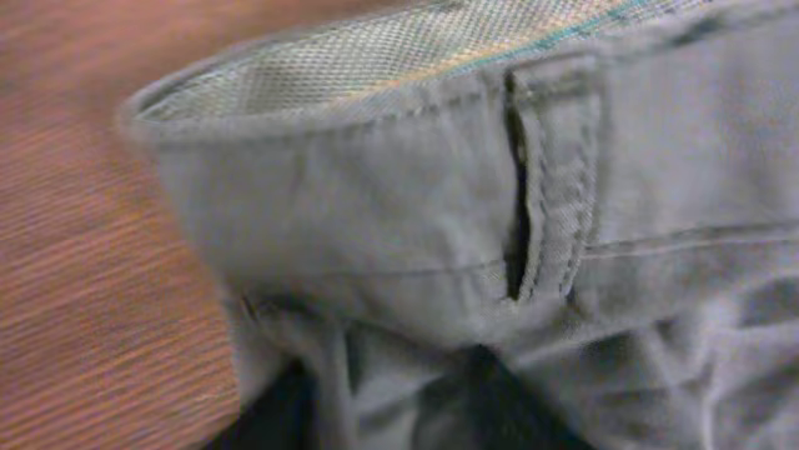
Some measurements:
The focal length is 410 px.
the waistband at (373, 188) forward offset from the gripper tips along the tool axis = 33 millimetres.
finger alignment to the waistband at (373, 188) = 7 millimetres to the left; 33 millimetres up.
